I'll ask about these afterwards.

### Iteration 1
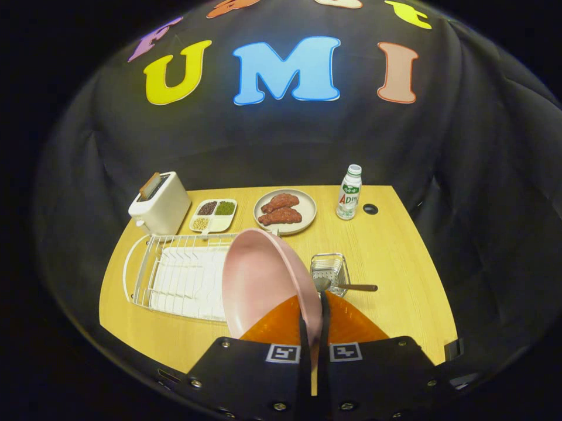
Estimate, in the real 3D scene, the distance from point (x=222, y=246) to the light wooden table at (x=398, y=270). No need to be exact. 20 inches
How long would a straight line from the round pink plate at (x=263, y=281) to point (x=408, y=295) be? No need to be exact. 15 inches
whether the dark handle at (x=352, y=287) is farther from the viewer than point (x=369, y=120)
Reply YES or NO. NO
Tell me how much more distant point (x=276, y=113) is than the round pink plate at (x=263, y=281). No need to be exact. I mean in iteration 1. 14 inches

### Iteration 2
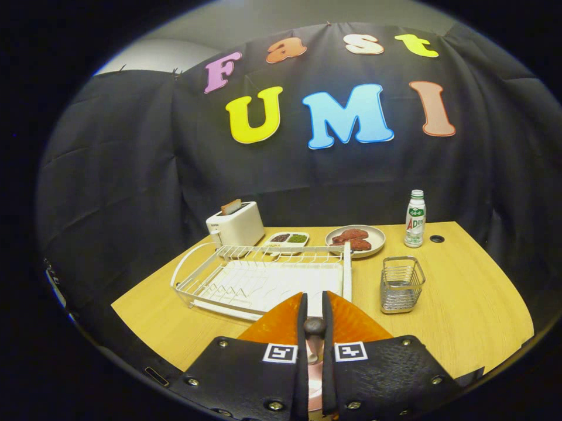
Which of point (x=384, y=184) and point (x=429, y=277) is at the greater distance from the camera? point (x=384, y=184)
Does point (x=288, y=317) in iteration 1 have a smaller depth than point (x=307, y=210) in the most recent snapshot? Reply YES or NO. YES
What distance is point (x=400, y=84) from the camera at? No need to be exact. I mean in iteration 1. 16 inches
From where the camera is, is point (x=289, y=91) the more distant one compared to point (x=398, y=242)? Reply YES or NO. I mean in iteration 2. YES
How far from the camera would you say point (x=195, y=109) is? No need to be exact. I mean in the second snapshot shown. 36 inches
